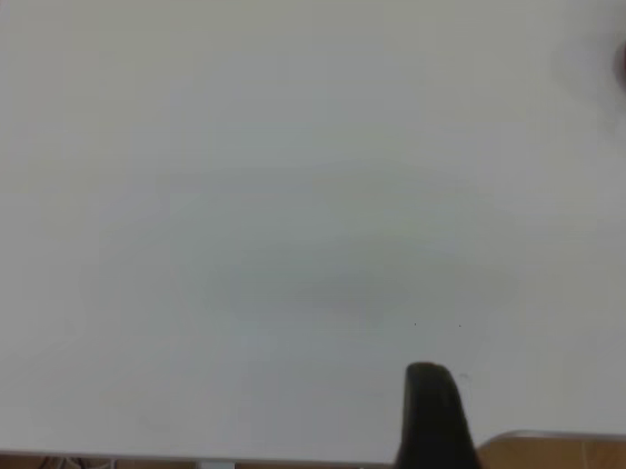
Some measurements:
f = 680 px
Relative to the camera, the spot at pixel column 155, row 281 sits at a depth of 49.4cm.
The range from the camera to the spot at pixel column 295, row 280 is 49.3cm.
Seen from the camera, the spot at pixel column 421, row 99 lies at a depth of 56.9cm.
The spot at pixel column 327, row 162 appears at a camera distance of 54.1cm.
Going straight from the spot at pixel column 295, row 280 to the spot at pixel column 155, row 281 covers 10.1cm.
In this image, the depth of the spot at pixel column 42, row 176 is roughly 53.8cm.
